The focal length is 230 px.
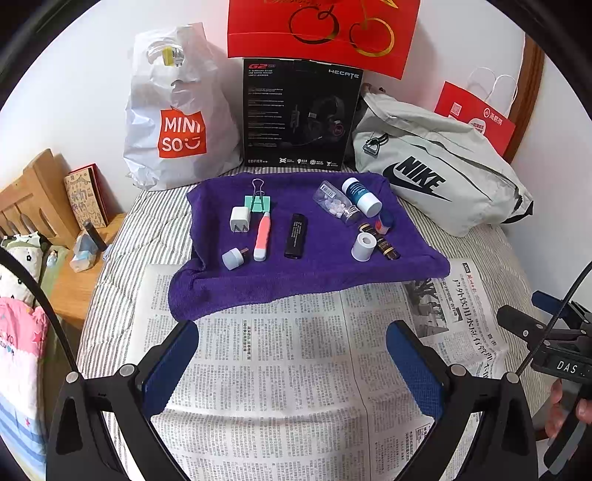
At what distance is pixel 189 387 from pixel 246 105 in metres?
0.43

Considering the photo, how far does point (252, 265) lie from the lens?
0.29 m

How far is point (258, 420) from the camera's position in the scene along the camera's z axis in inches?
7.00

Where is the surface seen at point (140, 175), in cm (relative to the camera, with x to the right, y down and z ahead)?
(-29.4, -15.8, 34.8)

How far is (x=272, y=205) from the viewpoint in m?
0.37

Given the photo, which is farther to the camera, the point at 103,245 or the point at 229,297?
the point at 103,245

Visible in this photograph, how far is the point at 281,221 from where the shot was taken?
346mm

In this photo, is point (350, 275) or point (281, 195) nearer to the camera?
point (350, 275)

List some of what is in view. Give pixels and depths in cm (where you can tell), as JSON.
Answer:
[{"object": "black rectangular headset box", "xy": [300, 114], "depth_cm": 35.6}, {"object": "red cardboard box", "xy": [322, 33]}, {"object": "grey fabric waist bag", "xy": [437, 181], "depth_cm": 33.4}, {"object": "white plastic shopping bag", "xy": [173, 110], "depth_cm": 25.8}]

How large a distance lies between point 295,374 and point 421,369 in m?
0.17

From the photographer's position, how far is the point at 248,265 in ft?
0.96

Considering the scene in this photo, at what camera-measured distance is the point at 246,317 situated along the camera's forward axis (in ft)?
0.83

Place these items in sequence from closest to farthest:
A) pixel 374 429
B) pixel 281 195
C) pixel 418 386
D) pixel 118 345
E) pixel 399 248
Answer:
pixel 418 386, pixel 374 429, pixel 118 345, pixel 399 248, pixel 281 195

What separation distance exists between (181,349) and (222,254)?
226mm

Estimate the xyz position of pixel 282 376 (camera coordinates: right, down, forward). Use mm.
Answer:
(-11, 125, 214)

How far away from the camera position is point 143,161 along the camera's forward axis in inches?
12.73

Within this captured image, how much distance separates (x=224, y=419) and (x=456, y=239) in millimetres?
484

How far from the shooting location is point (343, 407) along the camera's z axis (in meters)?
0.19
